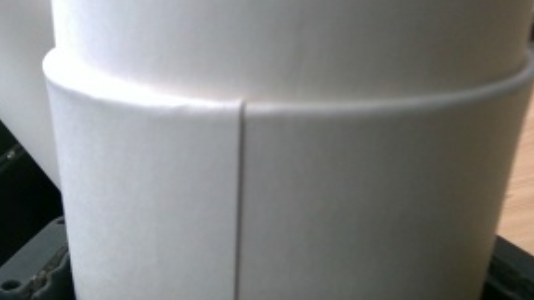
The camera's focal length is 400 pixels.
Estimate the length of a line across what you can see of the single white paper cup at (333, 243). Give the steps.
Real size ≈ 6.5 cm
Opposite edges: (69, 237), (489, 247)
Apparent size = √((489 − 69)² + (247 − 237)²) = 420 px
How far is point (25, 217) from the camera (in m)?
1.30
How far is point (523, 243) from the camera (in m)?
0.28
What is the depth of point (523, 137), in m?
0.36
